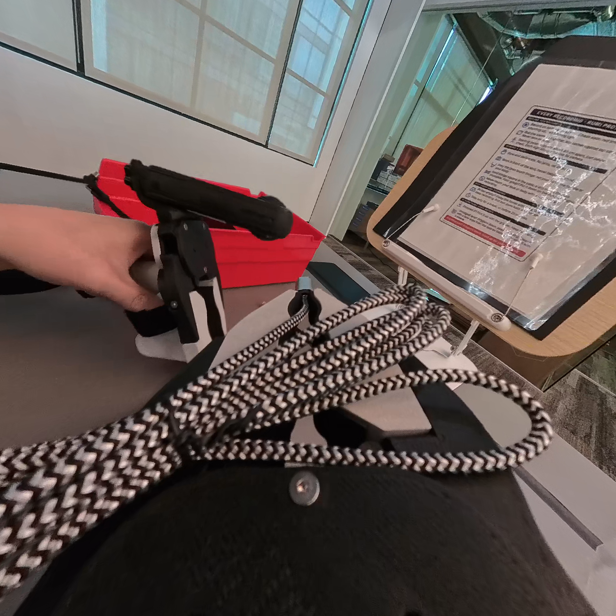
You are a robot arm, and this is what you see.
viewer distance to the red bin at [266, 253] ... 0.40 meters
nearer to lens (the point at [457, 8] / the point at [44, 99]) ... the point at [44, 99]
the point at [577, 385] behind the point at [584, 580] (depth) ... 2.34 meters
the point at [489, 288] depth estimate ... 0.34 meters
